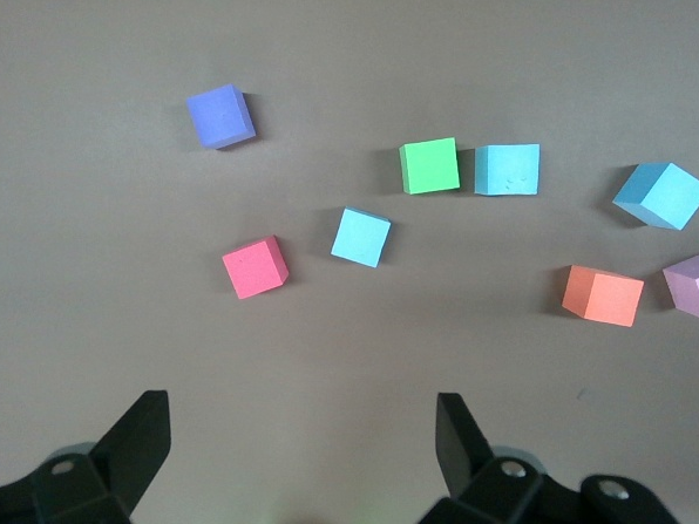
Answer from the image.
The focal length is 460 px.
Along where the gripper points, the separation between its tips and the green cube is 39.4 cm.
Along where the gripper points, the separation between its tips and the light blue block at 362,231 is 40.4 cm.
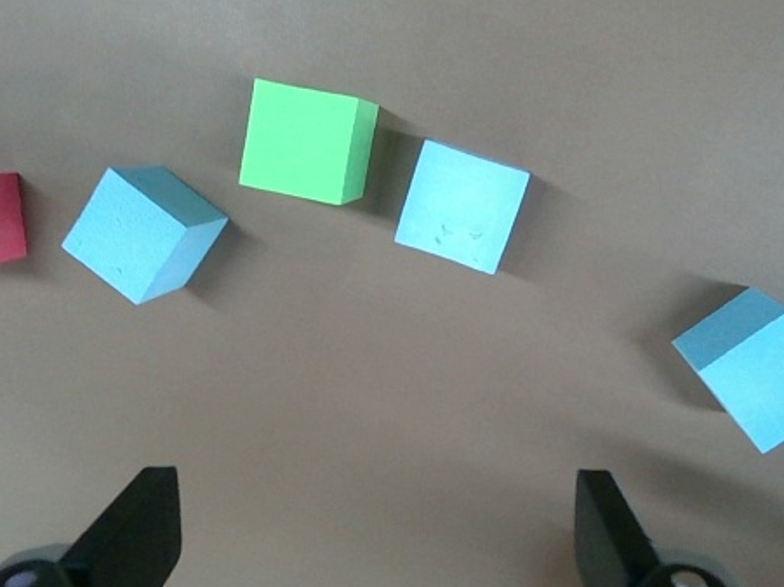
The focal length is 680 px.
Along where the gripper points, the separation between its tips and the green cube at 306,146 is 22.1 cm.
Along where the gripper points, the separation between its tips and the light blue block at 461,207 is 21.6 cm.
